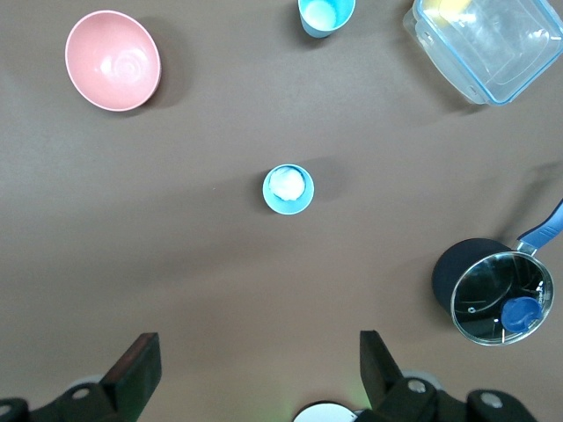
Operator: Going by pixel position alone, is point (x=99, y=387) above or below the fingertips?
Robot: Below
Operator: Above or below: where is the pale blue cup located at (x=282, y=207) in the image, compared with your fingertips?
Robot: Above
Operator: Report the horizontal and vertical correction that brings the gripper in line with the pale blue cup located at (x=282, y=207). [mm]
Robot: Right: 13 millimeters, up: 21 millimeters
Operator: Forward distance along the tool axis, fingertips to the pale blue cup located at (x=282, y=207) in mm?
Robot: Approx. 416 millimeters
